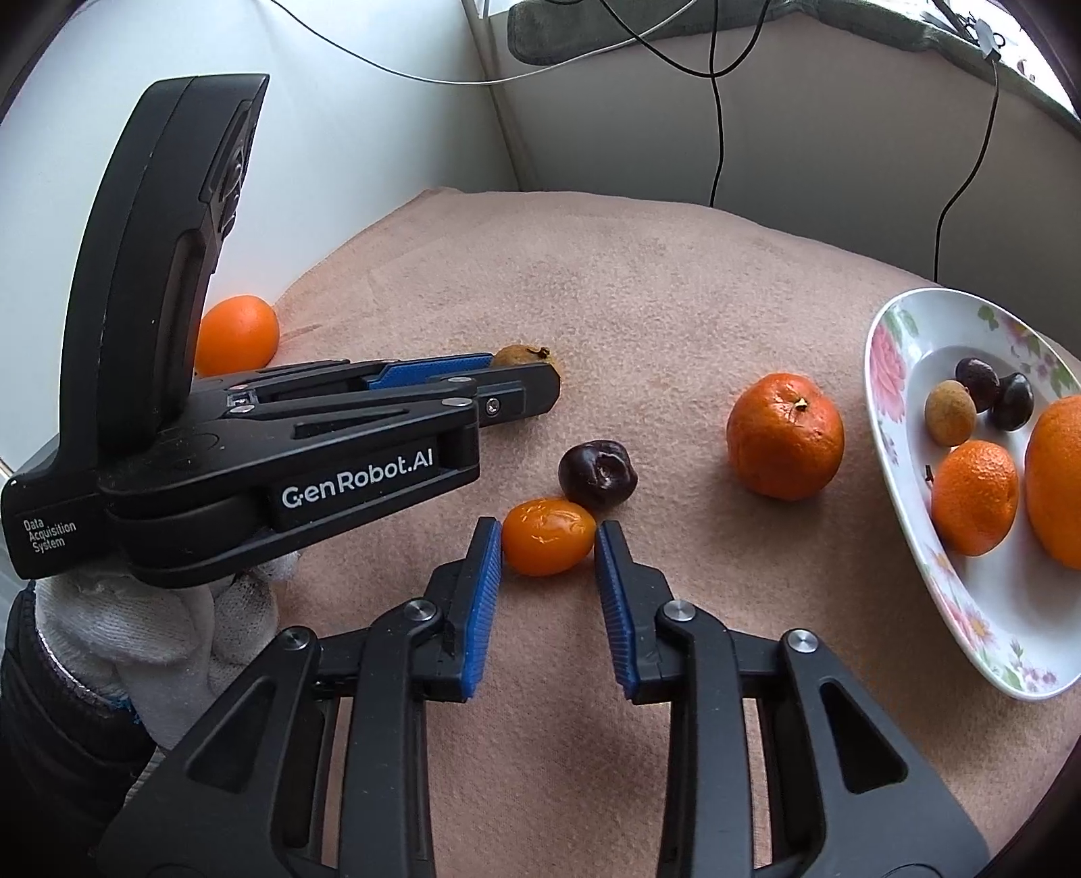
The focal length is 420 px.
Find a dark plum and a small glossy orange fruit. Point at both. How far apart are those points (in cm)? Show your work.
Dark plum: at (598, 475), depth ≈ 12.9 cm
Small glossy orange fruit: at (549, 544), depth ≈ 11.6 cm
Gap across the image ≈ 2.4 cm
Depth gap = 12.9 − 11.6 = 1.3 cm
Straight-line distance = √(gap across the image² + depth gap²) = √(2.4² + 1.3²) = 2.7 cm
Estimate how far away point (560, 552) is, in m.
0.117
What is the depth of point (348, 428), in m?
0.073
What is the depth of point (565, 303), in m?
0.208
